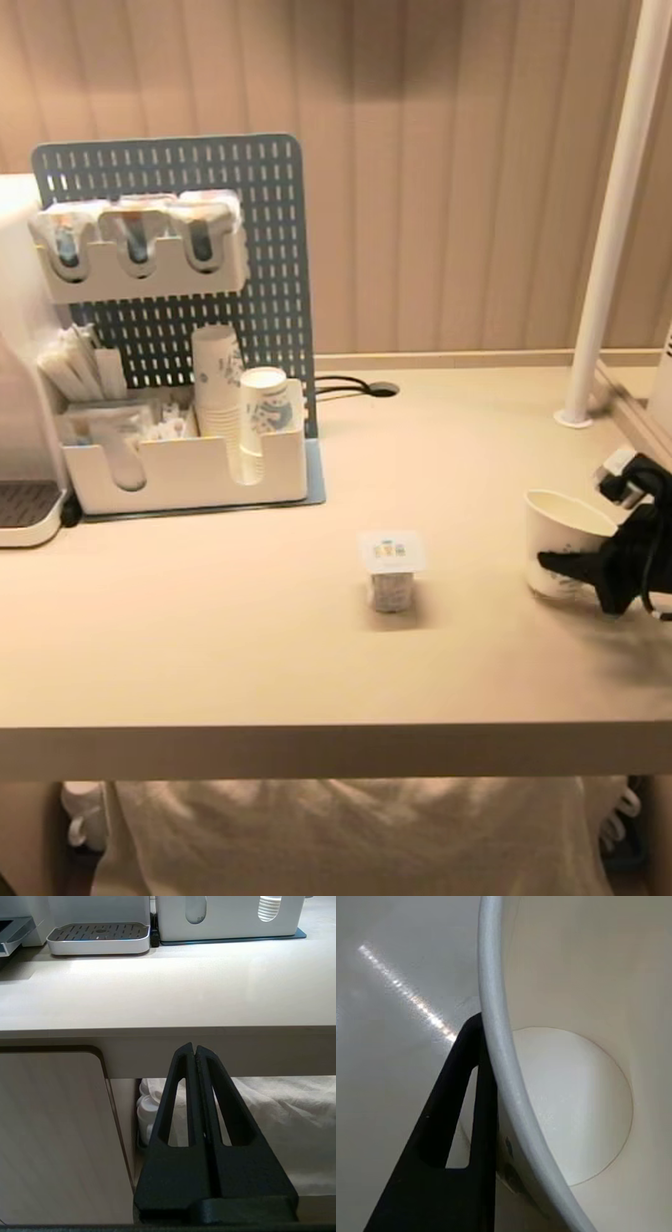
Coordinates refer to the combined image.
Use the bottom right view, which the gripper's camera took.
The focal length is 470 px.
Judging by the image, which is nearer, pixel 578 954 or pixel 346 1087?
pixel 578 954

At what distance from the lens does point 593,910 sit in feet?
0.42

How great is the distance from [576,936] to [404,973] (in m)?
0.09

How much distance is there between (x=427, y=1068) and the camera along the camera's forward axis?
18.4 centimetres

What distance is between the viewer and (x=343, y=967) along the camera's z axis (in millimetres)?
200

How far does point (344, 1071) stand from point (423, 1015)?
0.04 m

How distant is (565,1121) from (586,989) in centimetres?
4.9

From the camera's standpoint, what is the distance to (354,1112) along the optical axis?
6.99 inches

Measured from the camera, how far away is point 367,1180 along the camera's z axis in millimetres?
168

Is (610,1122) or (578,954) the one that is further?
(610,1122)

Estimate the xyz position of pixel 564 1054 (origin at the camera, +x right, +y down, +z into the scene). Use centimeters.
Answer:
(2.3, -0.4, 18.3)

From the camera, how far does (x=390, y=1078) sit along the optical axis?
0.18m

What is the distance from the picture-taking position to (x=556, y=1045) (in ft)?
0.60

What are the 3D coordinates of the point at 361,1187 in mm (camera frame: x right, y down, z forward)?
(-49, 43, 168)

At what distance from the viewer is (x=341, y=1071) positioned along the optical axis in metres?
0.18

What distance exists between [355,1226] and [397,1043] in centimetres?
6.8
